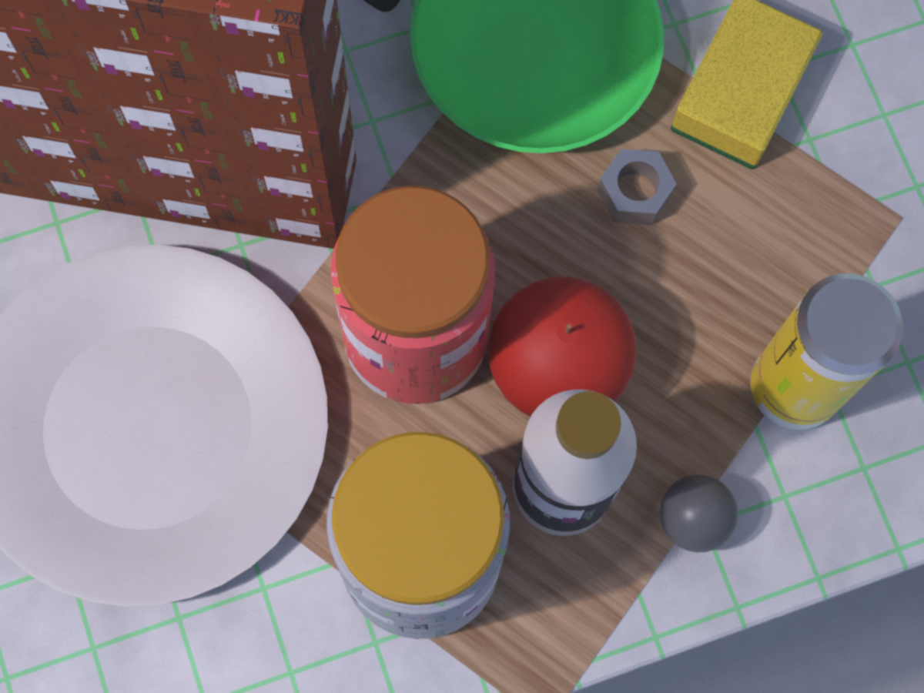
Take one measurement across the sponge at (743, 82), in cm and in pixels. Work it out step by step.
True size ≈ 9.1 cm
Endpoints: (710, 149), (779, 11)
Size in the image = √((779 - 710)² + (149 - 11)²) = 154 px
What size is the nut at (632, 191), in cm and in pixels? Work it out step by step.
True size ≈ 4.8 cm
Endpoints: (613, 219), (659, 153)
Size in the image = √((659 - 613)² + (219 - 153)²) = 80 px
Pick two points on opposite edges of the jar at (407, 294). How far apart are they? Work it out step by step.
True size ≈ 7.9 cm
Endpoints: (334, 294), (492, 294)
Size in the image = 492 - 334 = 158 px
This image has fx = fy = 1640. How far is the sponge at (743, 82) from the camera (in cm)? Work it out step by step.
Distance from the camera = focal length · true size / size in the image = 1640 · 9.1 / 154 = 96.9 cm
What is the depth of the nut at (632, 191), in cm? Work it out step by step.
Distance from the camera = focal length · true size / size in the image = 1640 · 4.8 / 80 = 98.4 cm
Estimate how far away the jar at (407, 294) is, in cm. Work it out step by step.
Distance from the camera = focal length · true size / size in the image = 1640 · 7.9 / 158 = 82.0 cm
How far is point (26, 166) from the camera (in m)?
0.911
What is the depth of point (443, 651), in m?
0.901
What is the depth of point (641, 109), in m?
0.987
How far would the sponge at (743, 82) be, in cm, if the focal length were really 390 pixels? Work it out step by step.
Distance from the camera = focal length · true size / size in the image = 390 · 9.1 / 154 = 23.0 cm
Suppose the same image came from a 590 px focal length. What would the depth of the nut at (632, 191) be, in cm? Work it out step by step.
Distance from the camera = focal length · true size / size in the image = 590 · 4.8 / 80 = 35.4 cm
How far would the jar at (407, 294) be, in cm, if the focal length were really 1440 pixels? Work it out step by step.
Distance from the camera = focal length · true size / size in the image = 1440 · 7.9 / 158 = 72.0 cm
